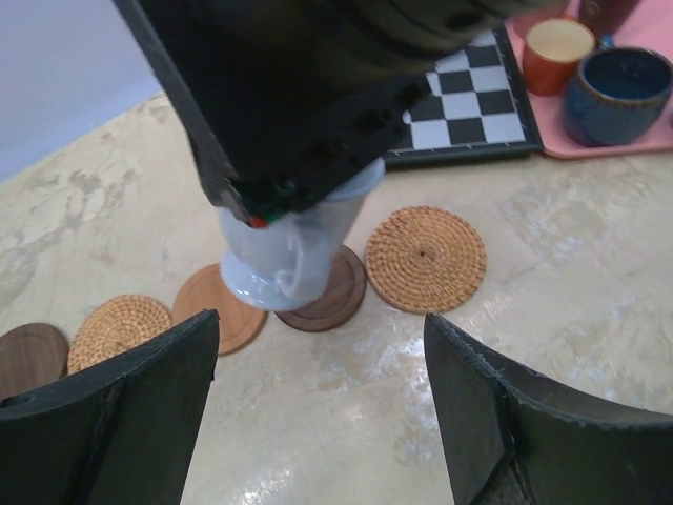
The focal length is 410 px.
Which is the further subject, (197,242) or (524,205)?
(197,242)

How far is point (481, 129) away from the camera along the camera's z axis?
40.8 centimetres

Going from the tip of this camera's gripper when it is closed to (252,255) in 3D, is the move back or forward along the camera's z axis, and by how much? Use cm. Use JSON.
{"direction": "forward", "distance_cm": 5.7}

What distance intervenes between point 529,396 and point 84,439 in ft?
0.262

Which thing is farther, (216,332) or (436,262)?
(436,262)

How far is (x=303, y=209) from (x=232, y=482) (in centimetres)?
28.1

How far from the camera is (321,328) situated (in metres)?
0.350

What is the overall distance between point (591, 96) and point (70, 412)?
0.431m

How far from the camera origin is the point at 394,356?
33.8 centimetres

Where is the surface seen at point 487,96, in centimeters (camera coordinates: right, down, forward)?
(15.1, -16.7, 42.8)

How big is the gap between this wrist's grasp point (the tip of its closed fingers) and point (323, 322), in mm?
207

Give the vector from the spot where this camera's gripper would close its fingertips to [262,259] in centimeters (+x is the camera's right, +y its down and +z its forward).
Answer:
(-3.2, -2.3, 5.6)

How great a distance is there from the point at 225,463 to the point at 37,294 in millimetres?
267

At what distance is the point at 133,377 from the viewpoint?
0.283 ft

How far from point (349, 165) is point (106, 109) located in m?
0.542

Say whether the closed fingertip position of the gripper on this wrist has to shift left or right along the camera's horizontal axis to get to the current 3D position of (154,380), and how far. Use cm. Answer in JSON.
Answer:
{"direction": "left", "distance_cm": 3.6}

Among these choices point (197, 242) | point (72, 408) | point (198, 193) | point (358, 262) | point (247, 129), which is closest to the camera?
point (72, 408)

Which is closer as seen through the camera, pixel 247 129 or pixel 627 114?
pixel 247 129

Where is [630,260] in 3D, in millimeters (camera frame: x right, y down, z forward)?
(248, 4, 350)

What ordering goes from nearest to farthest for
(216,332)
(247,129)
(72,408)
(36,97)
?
(72,408) < (247,129) < (216,332) < (36,97)

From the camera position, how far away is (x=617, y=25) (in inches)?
17.48

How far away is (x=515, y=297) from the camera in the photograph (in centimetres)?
34.8

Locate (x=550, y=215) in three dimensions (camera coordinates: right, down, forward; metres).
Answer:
(0.193, -0.038, 0.379)

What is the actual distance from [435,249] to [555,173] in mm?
149

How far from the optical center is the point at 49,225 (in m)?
0.451

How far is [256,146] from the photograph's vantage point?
9.3cm

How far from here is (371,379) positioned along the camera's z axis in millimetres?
332
